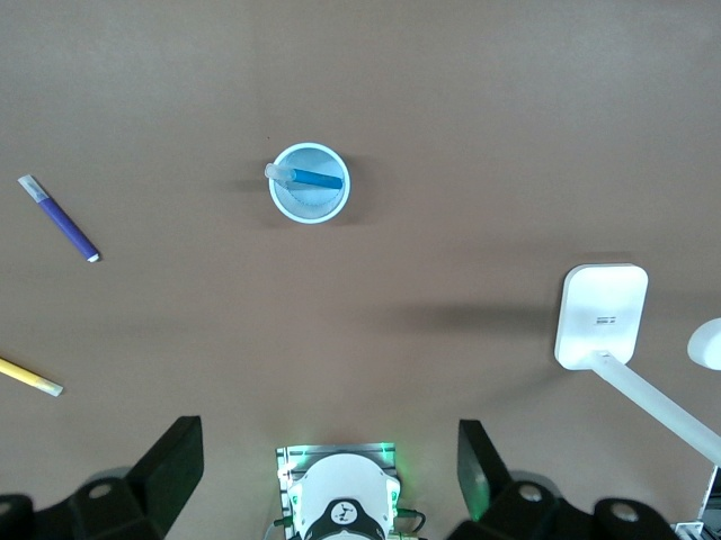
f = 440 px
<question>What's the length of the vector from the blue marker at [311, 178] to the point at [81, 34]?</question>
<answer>32.2 cm.</answer>
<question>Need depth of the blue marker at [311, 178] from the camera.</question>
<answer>52.3 cm.</answer>
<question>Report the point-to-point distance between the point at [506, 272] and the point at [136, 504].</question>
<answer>59.4 cm.</answer>
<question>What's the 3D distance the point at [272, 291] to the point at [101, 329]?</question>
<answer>25.8 cm.</answer>
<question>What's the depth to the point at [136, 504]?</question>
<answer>10.7 cm.</answer>
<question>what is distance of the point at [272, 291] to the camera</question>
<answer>62.9 cm.</answer>
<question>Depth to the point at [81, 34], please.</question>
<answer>51.4 cm.</answer>
